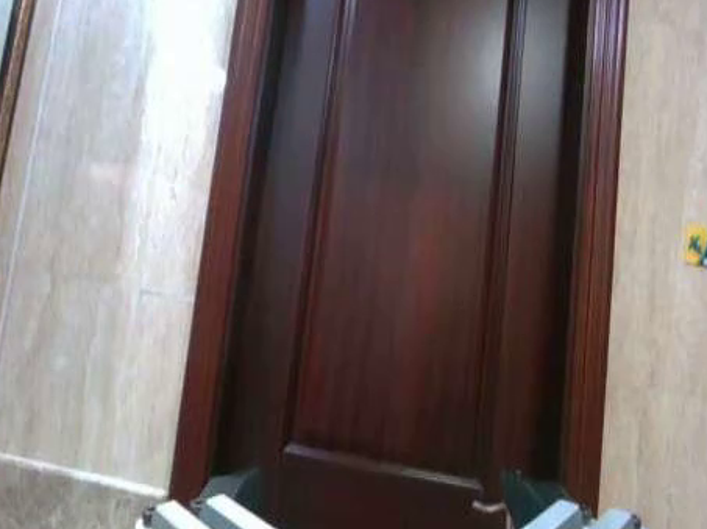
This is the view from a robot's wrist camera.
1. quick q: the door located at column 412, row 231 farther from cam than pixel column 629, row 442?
yep
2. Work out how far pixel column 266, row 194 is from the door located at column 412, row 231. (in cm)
~33.5cm
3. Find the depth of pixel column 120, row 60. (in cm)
~111.3cm
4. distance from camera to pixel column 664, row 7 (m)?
~1.126m
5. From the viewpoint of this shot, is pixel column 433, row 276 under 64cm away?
nope
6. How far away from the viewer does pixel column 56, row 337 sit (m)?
~1.010m
